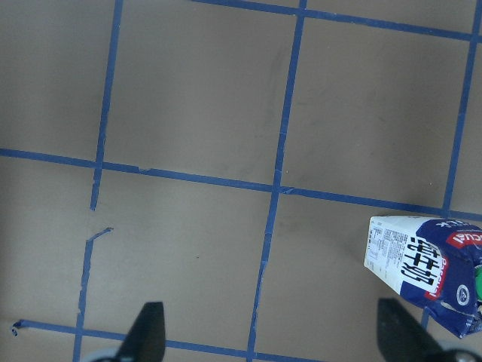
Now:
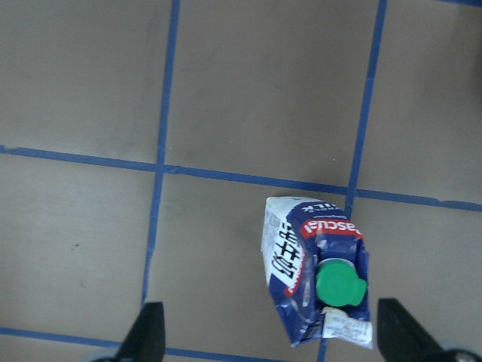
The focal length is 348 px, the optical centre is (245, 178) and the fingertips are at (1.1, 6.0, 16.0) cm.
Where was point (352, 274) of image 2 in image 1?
out of view
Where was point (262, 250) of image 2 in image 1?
[370, 263]
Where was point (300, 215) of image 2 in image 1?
[438, 230]
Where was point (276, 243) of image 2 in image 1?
[404, 255]
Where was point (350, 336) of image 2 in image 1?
out of view
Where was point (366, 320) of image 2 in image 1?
out of view
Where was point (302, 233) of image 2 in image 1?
[452, 244]
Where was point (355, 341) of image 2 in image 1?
out of view
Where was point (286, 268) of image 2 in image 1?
[423, 276]
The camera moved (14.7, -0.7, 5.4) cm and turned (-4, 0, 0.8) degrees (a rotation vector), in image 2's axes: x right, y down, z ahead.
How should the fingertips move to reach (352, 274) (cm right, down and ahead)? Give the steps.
In image 1: out of view, so can't triangulate
Depth by eye ≈ 24.5 cm
Right of the camera = (x − centre x) × depth ÷ focal length = (352 − 245) × 24.5 ÷ 348 = 7.5 cm
Down from the camera = (y − centre y) × depth ÷ focal length = (274 − 178) × 24.5 ÷ 348 = 6.8 cm
From the fingertips = (right, down, depth) − fingertips = (7.5, 6.8, 24.5) − (1.1, 6.0, 16.0) = (6.4, 0.8, 8.5) cm
Between the fingers? no
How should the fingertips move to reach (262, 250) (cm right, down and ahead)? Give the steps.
In image 1: (370, 263)
Lens distortion: small
Without the rotation = (370, 263) rotated by (4, 0, -0.8) degrees = (369, 236)
Parallax in x = 369 − 262 = 107 px
Pixels from centre = 369 − 245 = 124 px
Depth = (focal length × move right − pixels from centre × move ahead) ÷ parallax = (348 × 14.7 − 124 × 5.4) ÷ 107 = (5115.6 − 669.6) ÷ 107 = 4446 ÷ 107 = 41.6 cm
Right of the camera = (x − centre x) × depth ÷ focal length = (262 − 245) × 41.6 ÷ 348 = 2.0 cm
Down from the camera = (y − centre y) × depth ÷ focal length = (250 − 178) × 41.6 ÷ 348 = 8.6 cm
From the fingertips = (right, down, depth) − fingertips = (2.0, 8.6, 41.6) − (1.1, 6.0, 16.0) = (0.9, 2.6, 25.6) cm
Between the fingers? no
